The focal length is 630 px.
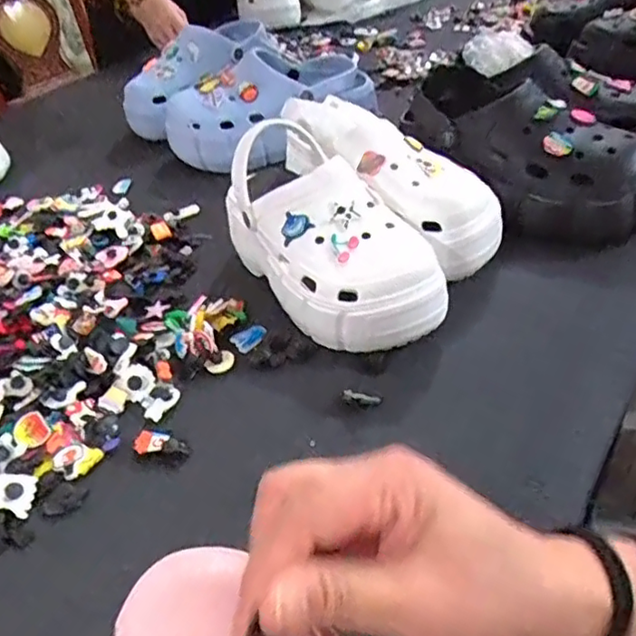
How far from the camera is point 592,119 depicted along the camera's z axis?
23.25 inches

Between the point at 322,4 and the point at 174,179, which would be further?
the point at 322,4

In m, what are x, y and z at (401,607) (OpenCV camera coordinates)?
(0.029, 0.099, 0.215)

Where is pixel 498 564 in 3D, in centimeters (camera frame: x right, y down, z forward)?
(6.4, 8.7, 22.2)

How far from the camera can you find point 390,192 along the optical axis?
1.750 ft

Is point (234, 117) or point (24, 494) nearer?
point (24, 494)

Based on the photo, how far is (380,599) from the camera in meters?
0.215

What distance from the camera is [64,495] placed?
1.419 feet

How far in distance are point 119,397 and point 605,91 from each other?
54.3 centimetres

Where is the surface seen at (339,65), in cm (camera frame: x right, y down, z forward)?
(2.6, -30.6, 76.6)

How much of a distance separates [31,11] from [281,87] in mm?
1413

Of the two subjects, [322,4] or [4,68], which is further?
[4,68]

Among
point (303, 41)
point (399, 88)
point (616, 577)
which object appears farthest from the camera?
point (303, 41)

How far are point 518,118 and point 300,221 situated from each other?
0.233m

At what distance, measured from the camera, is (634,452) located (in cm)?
136.7

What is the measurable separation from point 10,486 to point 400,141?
0.423m

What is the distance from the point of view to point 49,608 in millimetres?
374

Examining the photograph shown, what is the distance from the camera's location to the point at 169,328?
1.791 ft

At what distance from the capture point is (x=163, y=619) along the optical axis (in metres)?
0.255

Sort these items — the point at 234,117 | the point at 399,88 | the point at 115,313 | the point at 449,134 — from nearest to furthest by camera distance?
the point at 115,313
the point at 449,134
the point at 234,117
the point at 399,88

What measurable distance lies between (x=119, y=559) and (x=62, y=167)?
0.635m

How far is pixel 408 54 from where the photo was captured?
3.298 ft

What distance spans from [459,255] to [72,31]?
235.3cm
